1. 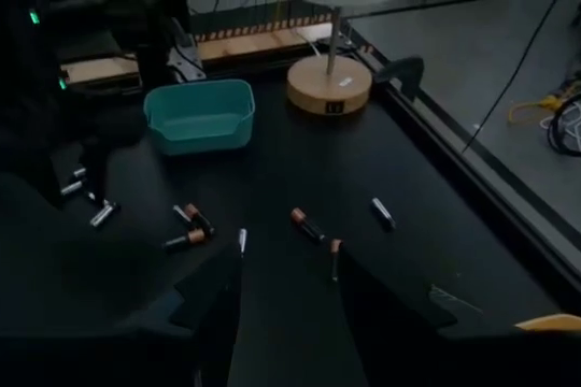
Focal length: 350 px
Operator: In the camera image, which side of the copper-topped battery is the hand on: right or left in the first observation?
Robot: Right
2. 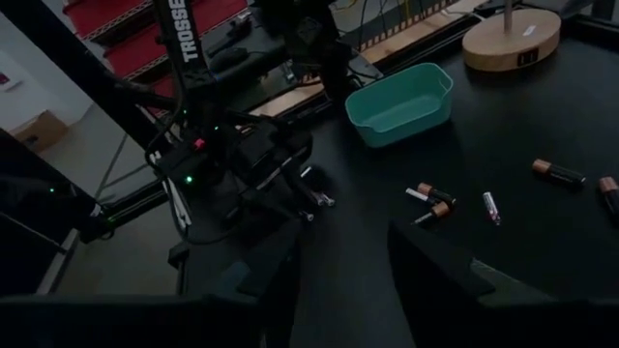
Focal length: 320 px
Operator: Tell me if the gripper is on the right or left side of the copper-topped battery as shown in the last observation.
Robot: Left
